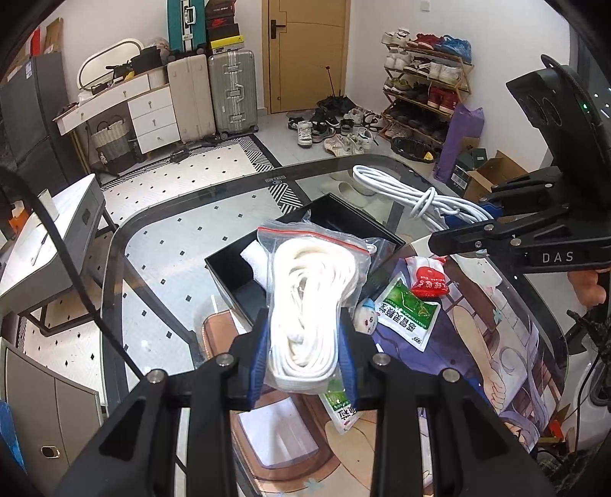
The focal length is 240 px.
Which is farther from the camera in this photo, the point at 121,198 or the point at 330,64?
the point at 330,64

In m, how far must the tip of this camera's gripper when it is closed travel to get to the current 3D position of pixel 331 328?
0.029

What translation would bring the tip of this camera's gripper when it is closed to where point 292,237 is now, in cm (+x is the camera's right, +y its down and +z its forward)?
(-0.7, -4.5, 1.1)

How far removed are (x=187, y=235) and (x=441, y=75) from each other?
5.229 ft

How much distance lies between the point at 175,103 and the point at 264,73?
94.0 cm

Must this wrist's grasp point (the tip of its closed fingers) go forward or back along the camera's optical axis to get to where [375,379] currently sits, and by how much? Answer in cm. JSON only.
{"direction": "back", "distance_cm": 6.1}

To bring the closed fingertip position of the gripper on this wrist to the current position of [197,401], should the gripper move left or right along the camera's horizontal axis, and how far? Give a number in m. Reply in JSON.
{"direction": "left", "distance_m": 0.031}

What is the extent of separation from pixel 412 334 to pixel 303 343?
0.192 meters

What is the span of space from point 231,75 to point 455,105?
153.2 cm

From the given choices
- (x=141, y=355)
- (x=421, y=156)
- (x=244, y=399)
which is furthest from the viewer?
(x=421, y=156)

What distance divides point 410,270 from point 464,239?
0.563ft

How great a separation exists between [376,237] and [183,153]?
1.685 meters

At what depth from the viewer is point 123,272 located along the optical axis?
1.009ft

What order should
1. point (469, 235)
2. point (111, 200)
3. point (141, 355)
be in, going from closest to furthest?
point (469, 235), point (141, 355), point (111, 200)

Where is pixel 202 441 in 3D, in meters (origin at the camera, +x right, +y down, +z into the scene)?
(-0.025, 0.046, 0.040)

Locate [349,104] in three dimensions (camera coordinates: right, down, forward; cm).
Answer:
(45.4, -147.3, 193.9)

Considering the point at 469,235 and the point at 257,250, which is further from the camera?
the point at 257,250

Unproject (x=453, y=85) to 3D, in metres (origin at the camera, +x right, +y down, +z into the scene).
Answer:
(0.907, -1.020, 0.921)

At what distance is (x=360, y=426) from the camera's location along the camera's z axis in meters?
0.174

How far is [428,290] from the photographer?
25.9 cm

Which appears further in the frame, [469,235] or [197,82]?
[197,82]

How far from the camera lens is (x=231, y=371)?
0.229ft

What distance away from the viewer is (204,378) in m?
0.064

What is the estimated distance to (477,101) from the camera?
0.968 metres

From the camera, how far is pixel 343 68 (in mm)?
1886

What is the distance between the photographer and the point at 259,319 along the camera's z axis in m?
0.103

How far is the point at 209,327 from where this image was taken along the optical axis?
0.783 feet
